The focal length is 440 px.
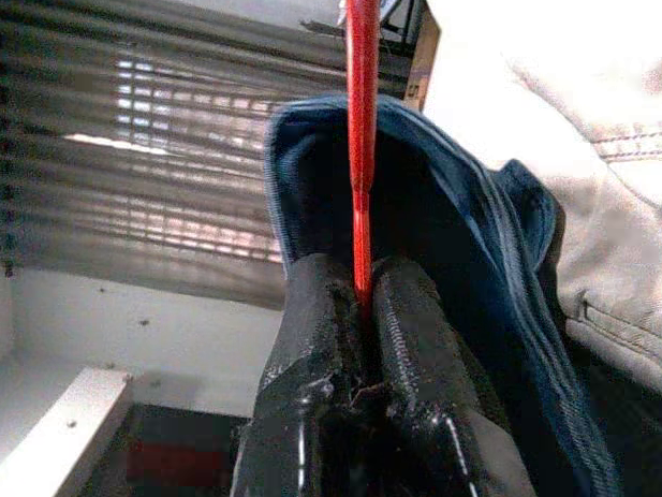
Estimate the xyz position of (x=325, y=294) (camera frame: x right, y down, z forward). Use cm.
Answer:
(-0.1, 0.8, 7.4)

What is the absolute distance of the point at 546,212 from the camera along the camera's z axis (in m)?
0.229

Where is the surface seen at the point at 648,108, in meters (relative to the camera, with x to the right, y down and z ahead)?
(0.106, -0.046, 0.143)

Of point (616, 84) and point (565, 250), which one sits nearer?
point (616, 84)

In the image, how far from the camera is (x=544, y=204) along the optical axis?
232mm

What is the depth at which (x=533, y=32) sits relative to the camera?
0.213 m

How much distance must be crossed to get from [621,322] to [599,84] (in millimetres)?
91

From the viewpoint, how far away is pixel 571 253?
20.7 cm

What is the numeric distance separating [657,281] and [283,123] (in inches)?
5.27

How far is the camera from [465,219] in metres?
0.146

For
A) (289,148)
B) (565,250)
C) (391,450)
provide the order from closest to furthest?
(391,450)
(289,148)
(565,250)

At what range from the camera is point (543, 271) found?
0.747 feet

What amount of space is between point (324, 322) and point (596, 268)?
166 millimetres

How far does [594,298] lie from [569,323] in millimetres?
23

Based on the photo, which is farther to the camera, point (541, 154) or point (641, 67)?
point (541, 154)

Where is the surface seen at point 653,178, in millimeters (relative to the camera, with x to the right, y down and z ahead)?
(102, -22, 137)

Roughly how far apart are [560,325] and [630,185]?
87 millimetres

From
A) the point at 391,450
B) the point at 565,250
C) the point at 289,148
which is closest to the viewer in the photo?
the point at 391,450

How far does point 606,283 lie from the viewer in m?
0.178

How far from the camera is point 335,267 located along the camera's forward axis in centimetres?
8.4

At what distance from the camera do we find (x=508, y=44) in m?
0.232

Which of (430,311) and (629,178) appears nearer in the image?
(430,311)
